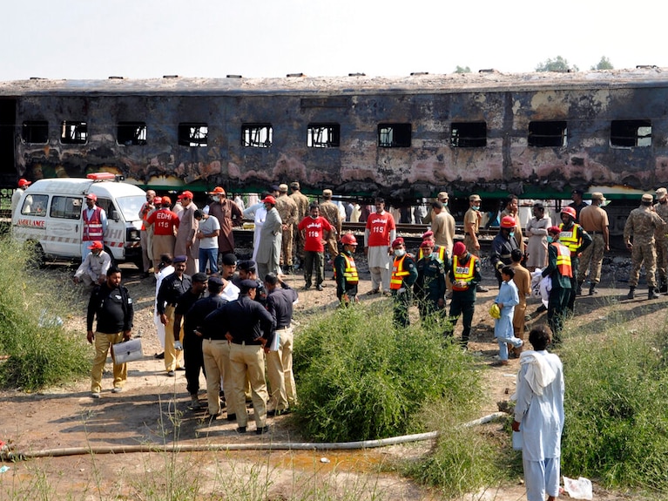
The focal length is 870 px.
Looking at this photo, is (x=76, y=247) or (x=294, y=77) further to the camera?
(x=294, y=77)

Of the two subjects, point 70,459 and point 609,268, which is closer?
point 70,459

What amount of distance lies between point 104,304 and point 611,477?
18.7 ft

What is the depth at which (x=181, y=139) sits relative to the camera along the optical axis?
18788 millimetres

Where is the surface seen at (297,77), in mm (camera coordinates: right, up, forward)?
(-793, 3740, 18796)

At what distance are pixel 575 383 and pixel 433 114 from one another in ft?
32.6

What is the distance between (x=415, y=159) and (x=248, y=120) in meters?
3.67

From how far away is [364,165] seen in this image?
1760 cm

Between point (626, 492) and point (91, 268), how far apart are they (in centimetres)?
821

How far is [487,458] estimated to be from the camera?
7371 millimetres

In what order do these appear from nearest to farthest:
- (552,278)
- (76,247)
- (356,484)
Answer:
(356,484)
(552,278)
(76,247)

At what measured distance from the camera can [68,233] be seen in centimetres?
1547

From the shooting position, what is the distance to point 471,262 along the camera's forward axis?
10.7 m

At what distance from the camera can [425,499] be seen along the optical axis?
6.92 metres

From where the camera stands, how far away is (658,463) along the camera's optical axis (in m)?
7.32

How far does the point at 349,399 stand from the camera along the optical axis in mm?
8186

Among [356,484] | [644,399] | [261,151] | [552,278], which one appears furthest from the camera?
[261,151]

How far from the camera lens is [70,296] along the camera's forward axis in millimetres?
12922

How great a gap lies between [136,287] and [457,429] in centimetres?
889

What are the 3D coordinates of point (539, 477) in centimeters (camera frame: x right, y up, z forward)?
(151, -167, 636)

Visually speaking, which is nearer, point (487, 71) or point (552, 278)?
point (552, 278)

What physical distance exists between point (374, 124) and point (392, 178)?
3.77 feet

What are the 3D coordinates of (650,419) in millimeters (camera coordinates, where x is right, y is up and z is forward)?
(2816, -1505, 7672)
